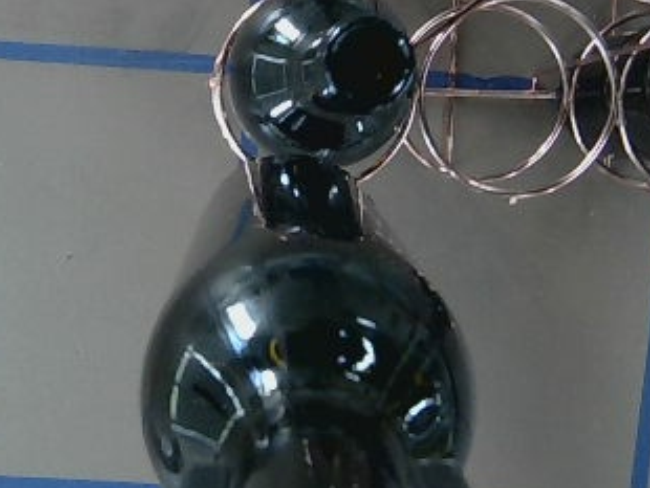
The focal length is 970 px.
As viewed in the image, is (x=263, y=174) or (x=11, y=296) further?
(x=11, y=296)

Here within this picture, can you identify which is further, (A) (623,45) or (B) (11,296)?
(B) (11,296)

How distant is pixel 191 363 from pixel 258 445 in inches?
1.35

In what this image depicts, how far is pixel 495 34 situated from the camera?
1.730 feet

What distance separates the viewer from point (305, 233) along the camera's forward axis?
21.6 centimetres

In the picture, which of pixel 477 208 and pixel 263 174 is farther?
pixel 477 208

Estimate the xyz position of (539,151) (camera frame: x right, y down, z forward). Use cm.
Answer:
(10.8, -4.7, 49.7)

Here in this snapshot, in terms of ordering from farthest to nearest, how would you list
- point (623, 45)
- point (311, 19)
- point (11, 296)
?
point (11, 296) > point (623, 45) > point (311, 19)

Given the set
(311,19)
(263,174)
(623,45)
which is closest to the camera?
(263,174)

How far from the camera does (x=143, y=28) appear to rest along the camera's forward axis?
506 millimetres

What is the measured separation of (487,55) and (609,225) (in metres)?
0.118

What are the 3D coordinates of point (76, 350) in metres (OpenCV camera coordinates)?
(-0.137, 0.059, 0.534)

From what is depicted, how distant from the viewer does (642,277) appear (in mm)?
564

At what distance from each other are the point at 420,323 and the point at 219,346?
0.041 m

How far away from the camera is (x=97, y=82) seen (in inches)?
20.02

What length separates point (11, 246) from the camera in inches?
20.43

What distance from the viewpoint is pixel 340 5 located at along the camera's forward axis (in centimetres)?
34.5

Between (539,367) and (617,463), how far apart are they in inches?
2.92

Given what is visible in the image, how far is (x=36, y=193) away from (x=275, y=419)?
0.377m

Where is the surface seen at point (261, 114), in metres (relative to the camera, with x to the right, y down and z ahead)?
(-0.024, -0.048, 0.356)

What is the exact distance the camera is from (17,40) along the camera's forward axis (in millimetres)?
499

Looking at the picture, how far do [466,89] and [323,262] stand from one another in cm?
34.9

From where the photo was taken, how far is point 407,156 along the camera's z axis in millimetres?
535
